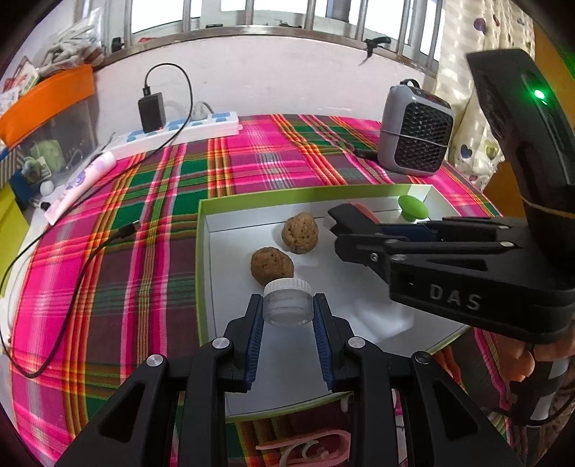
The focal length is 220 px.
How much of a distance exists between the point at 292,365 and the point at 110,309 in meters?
0.139

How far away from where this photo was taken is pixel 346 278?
0.520 ft

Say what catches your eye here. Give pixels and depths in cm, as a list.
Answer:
- white lid (288, 284): 11.1 cm

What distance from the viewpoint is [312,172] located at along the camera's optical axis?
0.258 meters

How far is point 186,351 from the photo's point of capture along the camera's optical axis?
115 mm

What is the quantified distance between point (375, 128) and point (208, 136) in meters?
0.368

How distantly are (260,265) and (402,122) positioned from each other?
0.248 meters

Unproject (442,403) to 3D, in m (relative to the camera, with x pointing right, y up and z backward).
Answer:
(0.050, -0.052, -0.044)

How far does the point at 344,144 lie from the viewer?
0.332 metres

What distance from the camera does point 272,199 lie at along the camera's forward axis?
17.1 centimetres

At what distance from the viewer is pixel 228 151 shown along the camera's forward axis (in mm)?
284

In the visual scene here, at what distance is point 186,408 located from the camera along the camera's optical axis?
45 mm

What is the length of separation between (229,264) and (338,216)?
8.6cm

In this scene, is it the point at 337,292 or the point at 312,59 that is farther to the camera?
the point at 312,59

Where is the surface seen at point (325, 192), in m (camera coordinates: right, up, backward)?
(0.031, 0.043, -0.179)

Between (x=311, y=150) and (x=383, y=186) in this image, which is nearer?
(x=383, y=186)

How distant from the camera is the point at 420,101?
0.648 ft

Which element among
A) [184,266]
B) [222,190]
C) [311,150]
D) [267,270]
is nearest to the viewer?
[267,270]
